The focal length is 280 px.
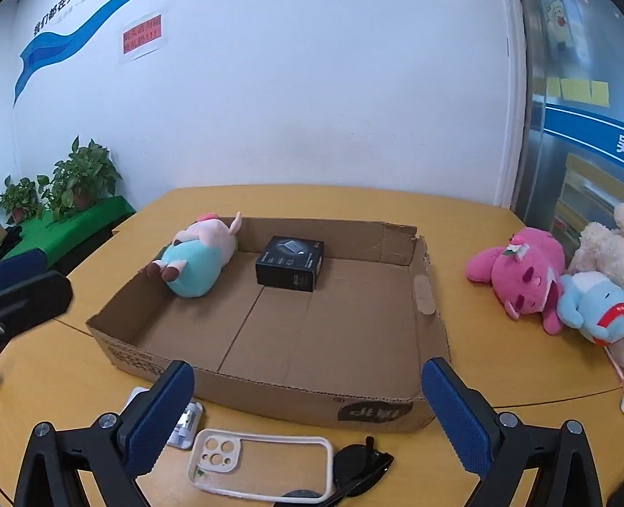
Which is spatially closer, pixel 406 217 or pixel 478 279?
pixel 478 279

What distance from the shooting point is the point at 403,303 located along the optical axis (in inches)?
16.64

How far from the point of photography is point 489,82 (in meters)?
0.64

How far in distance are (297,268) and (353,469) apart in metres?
0.30

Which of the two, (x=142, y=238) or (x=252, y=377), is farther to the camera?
(x=142, y=238)

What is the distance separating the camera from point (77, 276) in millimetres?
521

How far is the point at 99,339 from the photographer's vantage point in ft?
0.87

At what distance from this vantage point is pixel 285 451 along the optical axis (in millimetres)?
232

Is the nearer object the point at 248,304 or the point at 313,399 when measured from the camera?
the point at 313,399

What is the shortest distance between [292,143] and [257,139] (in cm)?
13.0

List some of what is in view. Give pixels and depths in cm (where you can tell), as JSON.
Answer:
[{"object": "cream plush toy", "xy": [611, 246]}, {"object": "clear phone case", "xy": [261, 465]}, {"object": "shallow cardboard box", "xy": [261, 391], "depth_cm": 22.8}, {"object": "pink plush toy", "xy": [521, 277], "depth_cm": 35.2}, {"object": "blue plush toy", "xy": [598, 309]}]

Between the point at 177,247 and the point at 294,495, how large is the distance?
383 millimetres

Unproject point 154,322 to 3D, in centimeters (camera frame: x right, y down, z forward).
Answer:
(-25.7, 10.7, 38.6)

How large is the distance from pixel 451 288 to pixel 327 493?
15.96 inches

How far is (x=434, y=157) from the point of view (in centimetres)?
83.6

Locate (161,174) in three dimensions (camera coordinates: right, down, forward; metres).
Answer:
(-0.657, -0.365, 1.054)

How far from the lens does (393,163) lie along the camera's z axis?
88.2 centimetres

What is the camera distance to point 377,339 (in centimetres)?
36.1
